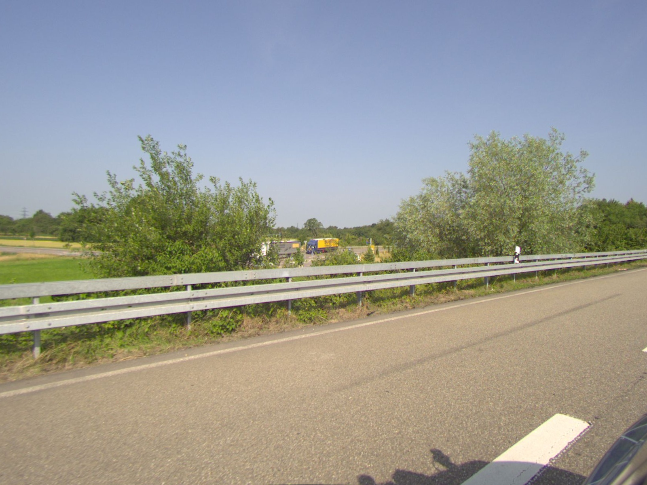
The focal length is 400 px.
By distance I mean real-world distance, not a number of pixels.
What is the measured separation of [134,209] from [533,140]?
20297 millimetres

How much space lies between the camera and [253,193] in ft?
35.9

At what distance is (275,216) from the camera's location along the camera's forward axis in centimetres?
1119

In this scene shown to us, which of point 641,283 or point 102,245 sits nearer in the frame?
point 102,245

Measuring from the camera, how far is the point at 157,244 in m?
8.99

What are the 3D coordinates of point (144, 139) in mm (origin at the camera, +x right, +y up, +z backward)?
(-4340, 2400, -9573)

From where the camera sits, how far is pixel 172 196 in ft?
35.2

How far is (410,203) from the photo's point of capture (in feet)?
76.8

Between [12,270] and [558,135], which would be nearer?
[558,135]

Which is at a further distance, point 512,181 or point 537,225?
point 512,181

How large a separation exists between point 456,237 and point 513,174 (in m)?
4.28

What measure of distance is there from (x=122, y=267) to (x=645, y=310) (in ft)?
38.9

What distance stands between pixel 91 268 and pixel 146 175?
2.68 m

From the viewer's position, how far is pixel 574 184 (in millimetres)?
20022

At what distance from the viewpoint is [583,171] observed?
20572 millimetres

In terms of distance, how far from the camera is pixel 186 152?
10741mm

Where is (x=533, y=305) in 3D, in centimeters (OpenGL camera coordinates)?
(478, -139, -933)

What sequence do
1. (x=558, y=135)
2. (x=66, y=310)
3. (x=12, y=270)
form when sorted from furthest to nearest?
(x=12, y=270)
(x=558, y=135)
(x=66, y=310)

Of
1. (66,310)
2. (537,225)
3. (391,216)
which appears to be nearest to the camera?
(66,310)

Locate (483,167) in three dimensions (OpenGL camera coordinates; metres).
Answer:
(7.87, 3.55, -20.09)

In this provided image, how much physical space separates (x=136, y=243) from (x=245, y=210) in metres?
2.94

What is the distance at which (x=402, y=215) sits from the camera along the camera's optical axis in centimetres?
2489

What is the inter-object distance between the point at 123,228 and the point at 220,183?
2.90 m
